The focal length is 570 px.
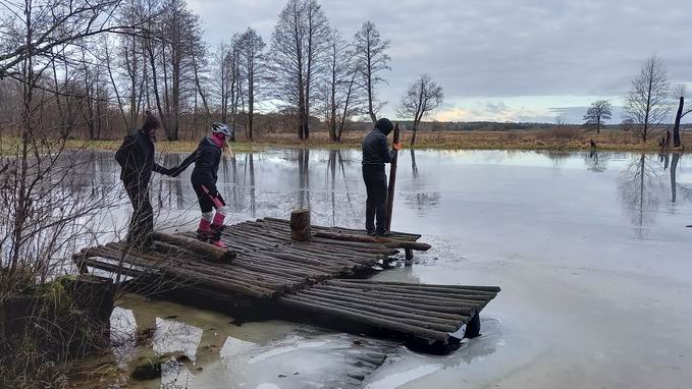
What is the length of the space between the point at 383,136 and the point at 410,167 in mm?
17284

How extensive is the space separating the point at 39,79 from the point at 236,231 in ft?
17.0

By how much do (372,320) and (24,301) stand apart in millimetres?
2974

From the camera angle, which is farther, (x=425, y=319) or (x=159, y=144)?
(x=159, y=144)

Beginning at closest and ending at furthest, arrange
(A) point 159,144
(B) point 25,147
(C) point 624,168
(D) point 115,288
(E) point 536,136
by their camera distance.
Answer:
(B) point 25,147, (D) point 115,288, (C) point 624,168, (A) point 159,144, (E) point 536,136

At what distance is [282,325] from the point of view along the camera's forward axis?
5847 mm

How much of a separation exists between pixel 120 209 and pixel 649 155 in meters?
35.2

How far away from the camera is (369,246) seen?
27.8ft

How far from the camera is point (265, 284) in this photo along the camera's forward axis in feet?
20.2

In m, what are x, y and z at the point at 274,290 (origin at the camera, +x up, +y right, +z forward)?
(-1.01, -0.75, 5.97)

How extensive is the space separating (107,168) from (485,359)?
19.3 meters

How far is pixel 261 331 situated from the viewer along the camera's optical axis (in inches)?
222

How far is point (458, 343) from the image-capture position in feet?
17.9

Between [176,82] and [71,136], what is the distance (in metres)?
37.4

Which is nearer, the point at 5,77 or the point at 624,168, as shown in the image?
the point at 5,77

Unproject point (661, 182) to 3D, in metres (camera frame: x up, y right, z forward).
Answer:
(0.40, 10.75, 19.47)

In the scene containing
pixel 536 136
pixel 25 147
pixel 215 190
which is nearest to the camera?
pixel 25 147

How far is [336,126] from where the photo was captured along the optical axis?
171ft

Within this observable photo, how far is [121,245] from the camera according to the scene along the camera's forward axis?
7183 mm

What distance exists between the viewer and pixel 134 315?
19.7 feet

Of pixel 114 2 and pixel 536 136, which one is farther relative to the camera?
pixel 536 136

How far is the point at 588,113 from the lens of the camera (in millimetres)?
77058

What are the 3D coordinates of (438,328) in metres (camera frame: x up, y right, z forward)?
(-1.24, 0.85, 5.24)
